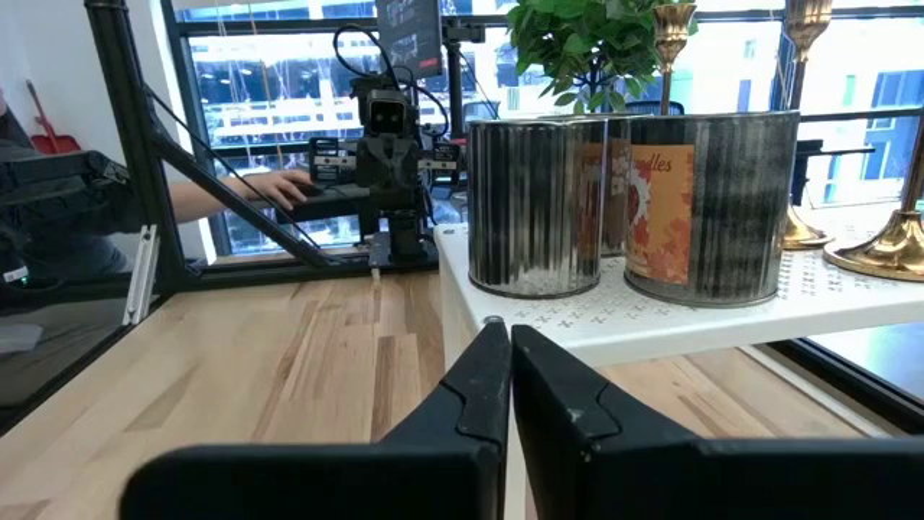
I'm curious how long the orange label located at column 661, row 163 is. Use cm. 7 cm
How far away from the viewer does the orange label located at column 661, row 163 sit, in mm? 220 mm
